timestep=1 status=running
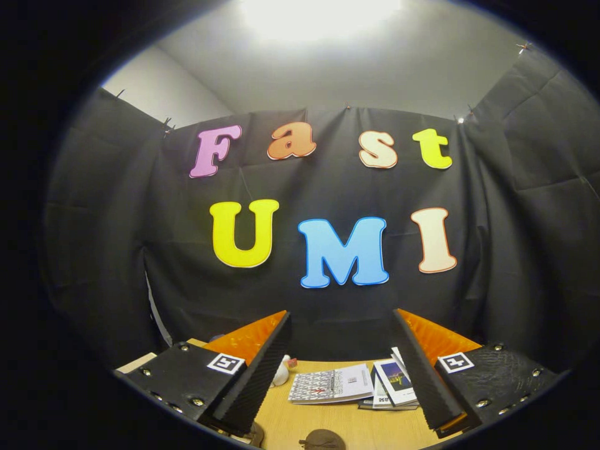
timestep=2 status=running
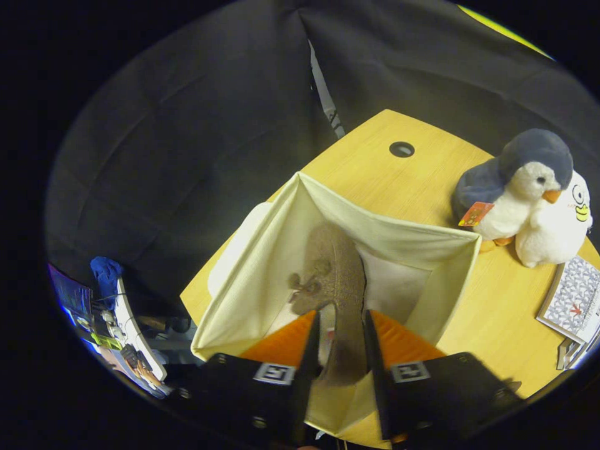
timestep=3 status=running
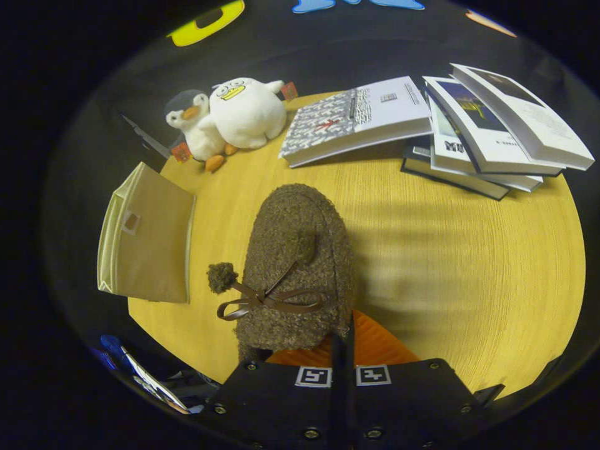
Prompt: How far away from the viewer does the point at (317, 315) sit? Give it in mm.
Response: 103 millimetres.

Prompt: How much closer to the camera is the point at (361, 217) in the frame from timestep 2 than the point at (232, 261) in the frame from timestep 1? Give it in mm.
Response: 632 millimetres.

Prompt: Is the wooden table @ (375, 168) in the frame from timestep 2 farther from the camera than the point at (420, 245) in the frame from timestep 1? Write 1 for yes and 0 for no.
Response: 0

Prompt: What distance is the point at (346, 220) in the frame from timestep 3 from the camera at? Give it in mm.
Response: 277 millimetres.

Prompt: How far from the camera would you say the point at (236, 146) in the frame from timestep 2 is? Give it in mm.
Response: 651 millimetres.

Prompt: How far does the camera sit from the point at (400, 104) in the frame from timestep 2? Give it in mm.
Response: 447 millimetres.

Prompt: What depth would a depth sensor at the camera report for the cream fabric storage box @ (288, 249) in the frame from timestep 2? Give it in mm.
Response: 245 millimetres.

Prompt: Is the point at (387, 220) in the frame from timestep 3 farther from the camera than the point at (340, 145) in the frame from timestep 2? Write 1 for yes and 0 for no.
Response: 0

